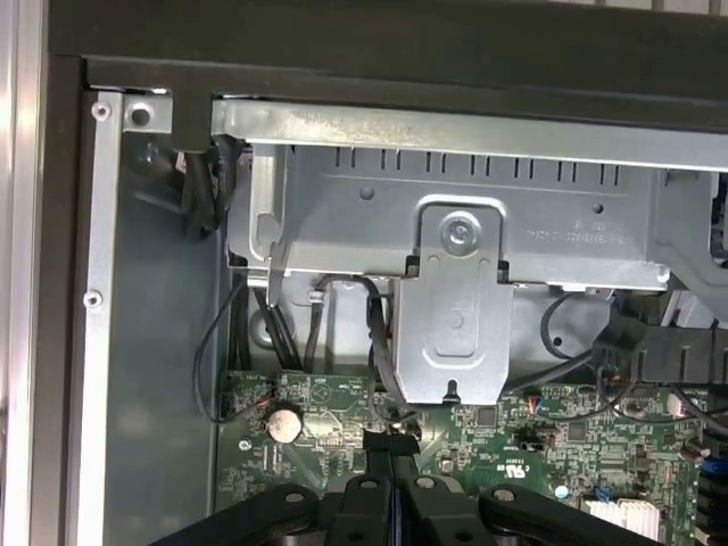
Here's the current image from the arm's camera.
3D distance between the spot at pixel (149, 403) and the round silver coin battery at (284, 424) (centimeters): 10.9
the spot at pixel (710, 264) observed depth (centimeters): 16.3
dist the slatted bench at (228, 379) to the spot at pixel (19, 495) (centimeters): Slatted bench not visible.
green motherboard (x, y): (330, 424)
